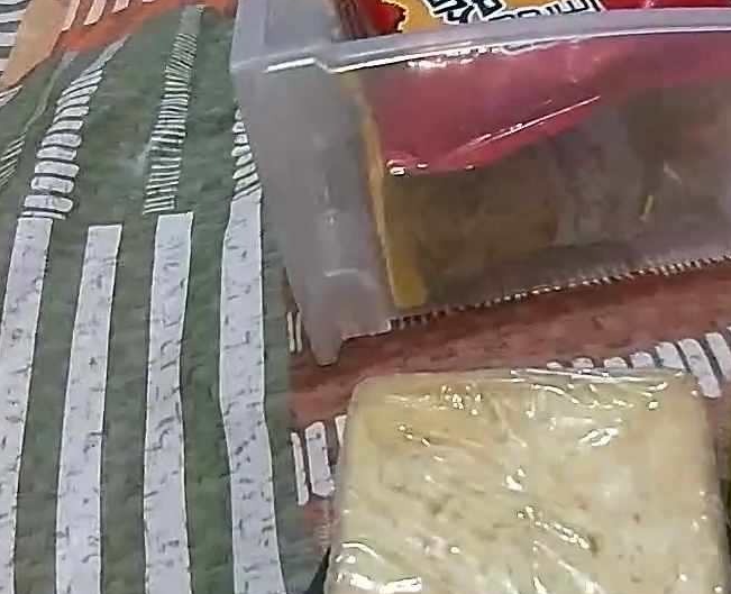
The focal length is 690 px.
Q: ok so the surface at (x=575, y=62) and the surface at (x=496, y=340), which one is further away from the camera in this shot
A: The surface at (x=496, y=340)
Q: Which is further into the scene, the surface at (x=396, y=206) or the surface at (x=253, y=366)?
A: The surface at (x=253, y=366)
Q: Order the surface at (x=641, y=19) and the surface at (x=471, y=275) by distance to the camera: which is closest?
A: The surface at (x=641, y=19)
Q: Checking: how far is the surface at (x=570, y=338) from my camera right now?
A: About 14.8 cm
